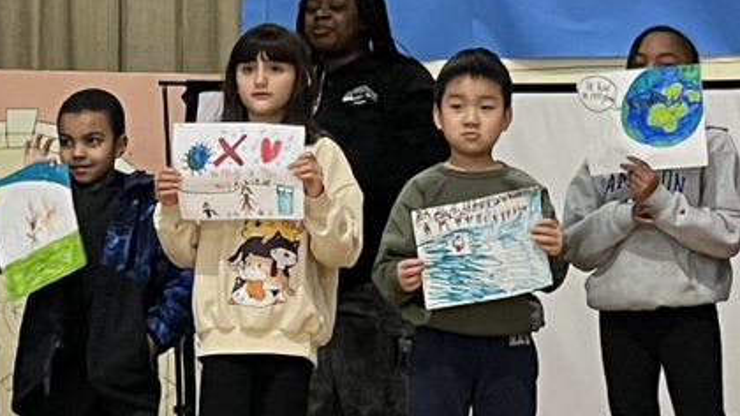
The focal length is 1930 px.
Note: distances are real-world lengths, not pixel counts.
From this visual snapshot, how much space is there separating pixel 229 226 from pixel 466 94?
2.13ft

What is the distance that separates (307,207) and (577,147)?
191 cm

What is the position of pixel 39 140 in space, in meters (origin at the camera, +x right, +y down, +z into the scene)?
(-0.82, -0.17, 4.78)

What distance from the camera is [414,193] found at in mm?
4680

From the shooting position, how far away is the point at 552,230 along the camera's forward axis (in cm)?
456

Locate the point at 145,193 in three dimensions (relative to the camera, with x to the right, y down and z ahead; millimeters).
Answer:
(-568, -38, 4871)

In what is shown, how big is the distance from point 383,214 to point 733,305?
1.74m

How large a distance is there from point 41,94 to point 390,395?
7.19 ft

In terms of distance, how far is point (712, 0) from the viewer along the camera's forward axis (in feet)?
21.1

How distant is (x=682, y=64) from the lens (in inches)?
184

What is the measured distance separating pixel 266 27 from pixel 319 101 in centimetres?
32

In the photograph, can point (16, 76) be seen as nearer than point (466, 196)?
No

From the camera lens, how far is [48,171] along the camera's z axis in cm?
463

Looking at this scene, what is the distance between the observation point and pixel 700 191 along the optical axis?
471 centimetres

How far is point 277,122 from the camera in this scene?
4704 millimetres

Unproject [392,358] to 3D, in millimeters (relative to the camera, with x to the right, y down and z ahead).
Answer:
(55, 382, 4912)

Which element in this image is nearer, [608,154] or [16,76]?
[608,154]

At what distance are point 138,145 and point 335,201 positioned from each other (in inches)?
78.3

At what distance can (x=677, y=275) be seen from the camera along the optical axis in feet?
15.1

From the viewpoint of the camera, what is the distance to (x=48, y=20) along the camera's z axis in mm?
7582

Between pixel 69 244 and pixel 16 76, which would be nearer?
pixel 69 244
